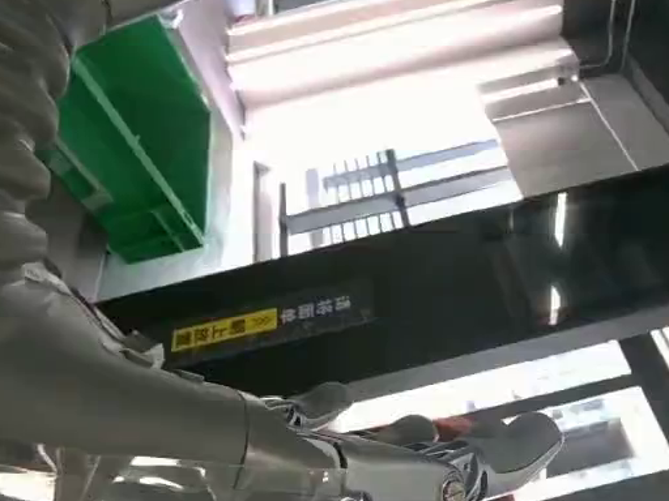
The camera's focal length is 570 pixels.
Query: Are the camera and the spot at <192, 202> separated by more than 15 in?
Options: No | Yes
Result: Yes
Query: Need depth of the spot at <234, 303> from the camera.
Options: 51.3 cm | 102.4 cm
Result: 51.3 cm
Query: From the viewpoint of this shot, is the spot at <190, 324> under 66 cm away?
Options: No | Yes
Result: Yes
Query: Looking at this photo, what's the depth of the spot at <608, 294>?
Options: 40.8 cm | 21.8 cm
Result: 40.8 cm
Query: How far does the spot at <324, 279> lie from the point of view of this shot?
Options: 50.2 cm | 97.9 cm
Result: 50.2 cm
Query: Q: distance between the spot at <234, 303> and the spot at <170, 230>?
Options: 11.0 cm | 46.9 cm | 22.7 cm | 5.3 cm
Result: 22.7 cm
